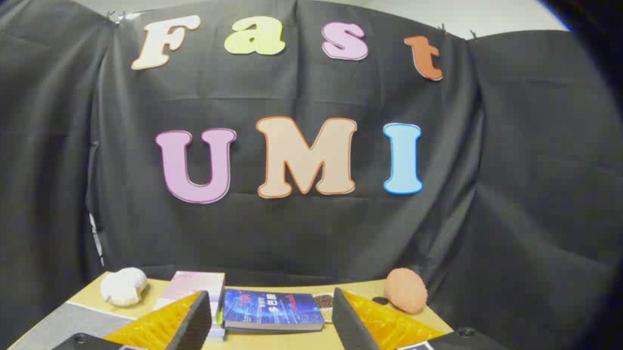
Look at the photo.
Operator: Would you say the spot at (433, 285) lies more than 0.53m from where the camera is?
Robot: Yes.
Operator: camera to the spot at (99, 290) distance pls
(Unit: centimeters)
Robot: 53.3cm.
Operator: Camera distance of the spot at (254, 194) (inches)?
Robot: 34.3in.
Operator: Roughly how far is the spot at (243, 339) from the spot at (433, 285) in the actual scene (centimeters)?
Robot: 93.4cm.
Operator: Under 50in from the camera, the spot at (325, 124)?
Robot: Yes.
